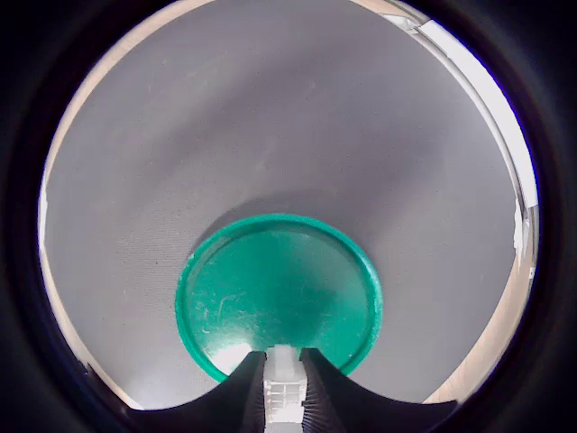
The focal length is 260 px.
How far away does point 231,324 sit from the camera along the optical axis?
9.4 cm

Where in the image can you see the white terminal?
(281, 378)

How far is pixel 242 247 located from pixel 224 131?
0.158 feet

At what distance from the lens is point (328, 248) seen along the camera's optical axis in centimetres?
9.7

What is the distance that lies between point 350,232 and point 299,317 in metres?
0.04

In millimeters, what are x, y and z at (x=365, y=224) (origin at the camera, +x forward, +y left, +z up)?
(102, -31, 0)

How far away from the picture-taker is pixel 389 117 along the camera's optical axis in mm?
105

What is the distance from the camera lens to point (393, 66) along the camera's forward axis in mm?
108

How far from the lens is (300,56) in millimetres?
101

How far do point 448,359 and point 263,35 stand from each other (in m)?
0.25

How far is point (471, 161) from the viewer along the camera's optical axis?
11.3 centimetres

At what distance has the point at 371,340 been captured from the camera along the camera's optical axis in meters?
0.10

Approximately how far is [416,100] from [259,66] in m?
0.09

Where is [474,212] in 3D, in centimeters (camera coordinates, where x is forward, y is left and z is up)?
(11.2, -11.4, 0.7)

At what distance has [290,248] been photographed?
0.10m
